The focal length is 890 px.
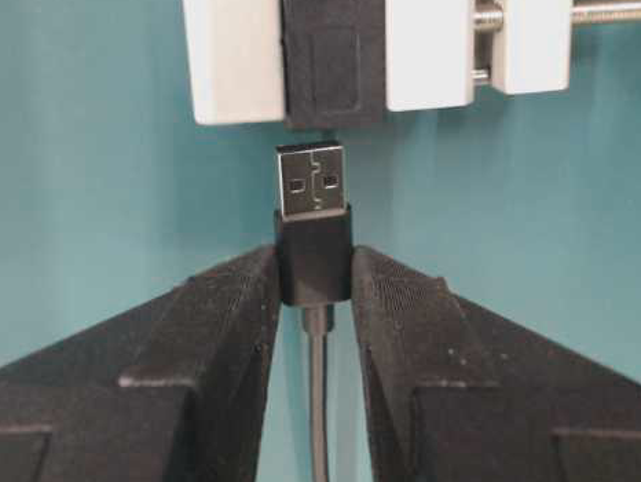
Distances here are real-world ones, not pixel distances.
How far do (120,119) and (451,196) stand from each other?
67 mm

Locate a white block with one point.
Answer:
(233, 40)

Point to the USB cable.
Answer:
(311,256)

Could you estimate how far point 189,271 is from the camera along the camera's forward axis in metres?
0.18

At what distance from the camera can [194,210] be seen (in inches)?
6.95

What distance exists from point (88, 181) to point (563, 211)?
98 millimetres

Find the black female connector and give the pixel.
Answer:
[334, 48]

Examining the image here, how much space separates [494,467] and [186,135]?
111 millimetres

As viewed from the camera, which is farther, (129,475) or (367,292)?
(367,292)

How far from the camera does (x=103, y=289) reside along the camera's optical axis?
17.8cm

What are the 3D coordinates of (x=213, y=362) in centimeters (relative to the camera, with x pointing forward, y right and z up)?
(10.1, -1.2, -1.4)

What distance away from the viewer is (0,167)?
0.17 metres

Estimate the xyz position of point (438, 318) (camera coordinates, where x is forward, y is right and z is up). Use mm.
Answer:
(110, 14, -10)

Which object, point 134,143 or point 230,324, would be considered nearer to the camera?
point 230,324

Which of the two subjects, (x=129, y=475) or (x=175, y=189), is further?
(x=175, y=189)

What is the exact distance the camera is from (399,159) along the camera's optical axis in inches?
6.95

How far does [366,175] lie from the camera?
176mm

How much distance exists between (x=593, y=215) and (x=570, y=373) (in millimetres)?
109

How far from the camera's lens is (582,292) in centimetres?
19.7

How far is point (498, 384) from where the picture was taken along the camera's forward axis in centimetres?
8.8
